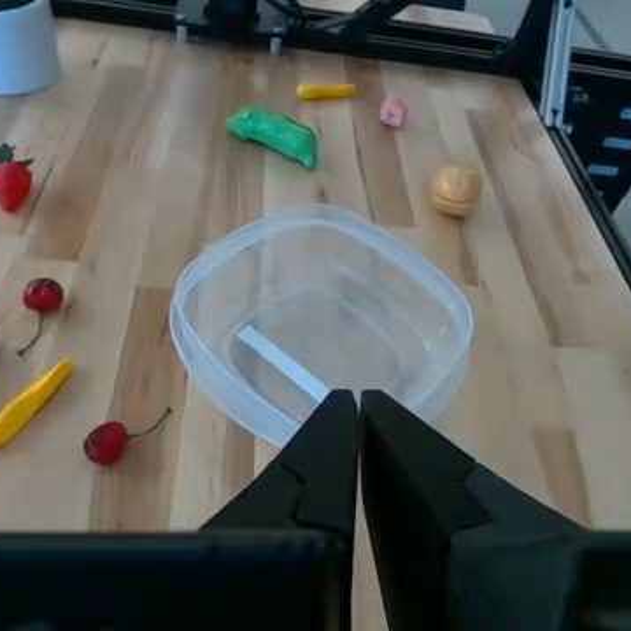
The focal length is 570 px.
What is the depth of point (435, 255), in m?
0.476
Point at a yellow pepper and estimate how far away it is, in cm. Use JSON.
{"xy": [13, 419], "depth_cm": 32.1}
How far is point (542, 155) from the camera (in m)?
0.605
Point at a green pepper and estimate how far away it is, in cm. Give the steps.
Pixel: (262, 125)
Endpoints: (233, 114), (315, 150)
Size in pixels = sqrt((315 - 233)^2 + (150 - 114)^2) = 90 px
Actual size: about 8.5 cm
Distance from the camera = focal length * actual size / size in pixels = 570 * 8.5 / 90 = 53.8 cm
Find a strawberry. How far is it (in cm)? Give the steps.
Pixel: (7, 174)
Endpoints: (8, 146), (8, 211)
Size in pixels = 211 - 146 = 65 px
Actual size: about 5.0 cm
Distance from the camera = focal length * actual size / size in pixels = 570 * 5.0 / 65 = 43.8 cm
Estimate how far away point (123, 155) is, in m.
0.497
